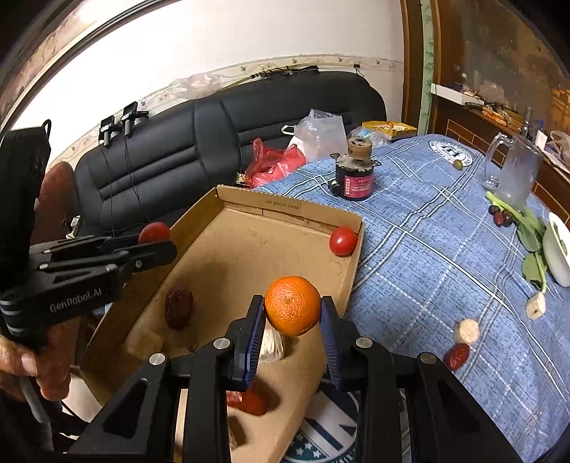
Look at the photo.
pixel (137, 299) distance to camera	19.7 centimeters.
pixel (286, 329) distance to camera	10.4 centimeters.
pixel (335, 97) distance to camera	94.0 centimeters.
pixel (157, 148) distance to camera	81.3 centimeters.
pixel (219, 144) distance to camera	89.7 centimeters.
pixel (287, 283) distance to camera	11.2 centimeters.
